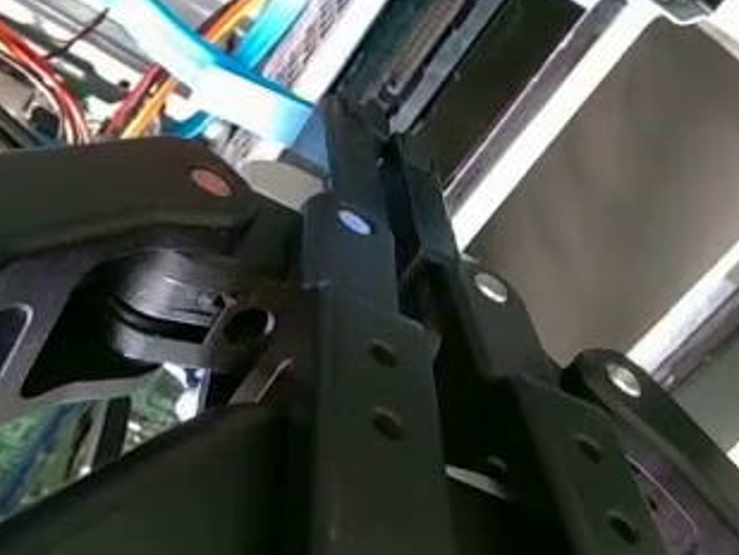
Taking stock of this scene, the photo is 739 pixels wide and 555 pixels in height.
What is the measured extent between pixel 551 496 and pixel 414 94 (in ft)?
0.322

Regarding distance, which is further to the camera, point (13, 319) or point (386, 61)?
point (386, 61)

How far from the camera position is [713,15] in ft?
0.524

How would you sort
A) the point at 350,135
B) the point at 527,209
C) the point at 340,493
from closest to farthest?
1. the point at 340,493
2. the point at 350,135
3. the point at 527,209

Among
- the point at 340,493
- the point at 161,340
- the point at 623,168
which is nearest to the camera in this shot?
the point at 340,493

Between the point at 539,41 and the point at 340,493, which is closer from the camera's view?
the point at 340,493

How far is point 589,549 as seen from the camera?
0.268ft

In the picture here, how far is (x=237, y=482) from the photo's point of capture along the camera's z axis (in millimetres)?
81

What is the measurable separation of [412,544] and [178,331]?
1.93 inches

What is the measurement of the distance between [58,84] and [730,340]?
6.75 inches

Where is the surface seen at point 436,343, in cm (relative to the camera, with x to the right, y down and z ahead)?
(0.8, 0.8, 11.8)

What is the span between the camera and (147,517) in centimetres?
7.3

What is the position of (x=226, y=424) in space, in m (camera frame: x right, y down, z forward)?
(-0.013, 0.013, 0.087)

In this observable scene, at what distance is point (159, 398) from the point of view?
37.5 cm

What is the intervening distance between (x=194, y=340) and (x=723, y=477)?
62 millimetres

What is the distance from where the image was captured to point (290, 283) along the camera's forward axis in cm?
11.1

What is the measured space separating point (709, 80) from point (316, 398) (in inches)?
7.27

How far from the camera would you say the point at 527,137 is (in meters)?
0.175

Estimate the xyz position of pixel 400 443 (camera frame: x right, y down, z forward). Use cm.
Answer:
(0.3, 1.4, 8.4)

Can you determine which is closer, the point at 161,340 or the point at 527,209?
the point at 161,340

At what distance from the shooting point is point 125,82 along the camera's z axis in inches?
12.58

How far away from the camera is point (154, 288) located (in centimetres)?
10.9

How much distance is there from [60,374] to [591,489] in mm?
60
